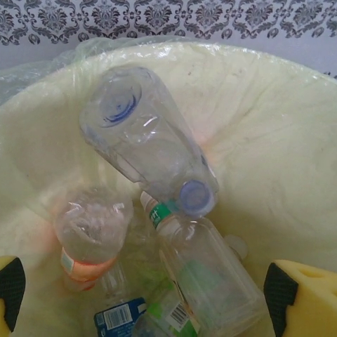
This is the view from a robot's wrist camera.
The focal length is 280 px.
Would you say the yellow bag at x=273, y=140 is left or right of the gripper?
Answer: Right, I think.
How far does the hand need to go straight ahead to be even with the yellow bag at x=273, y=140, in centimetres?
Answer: About 12.4 cm.
